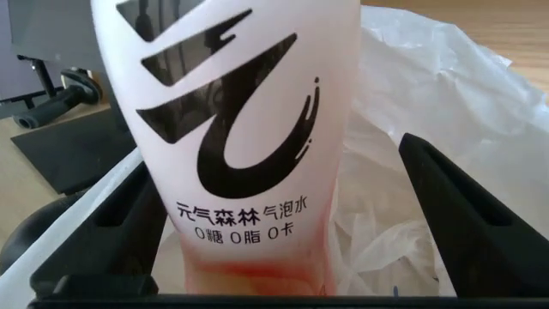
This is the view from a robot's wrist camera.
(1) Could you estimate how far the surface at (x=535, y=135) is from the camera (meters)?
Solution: approx. 0.100m
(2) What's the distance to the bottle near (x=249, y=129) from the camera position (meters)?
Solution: approx. 0.058m
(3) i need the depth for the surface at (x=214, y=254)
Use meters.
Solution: approx. 0.077m
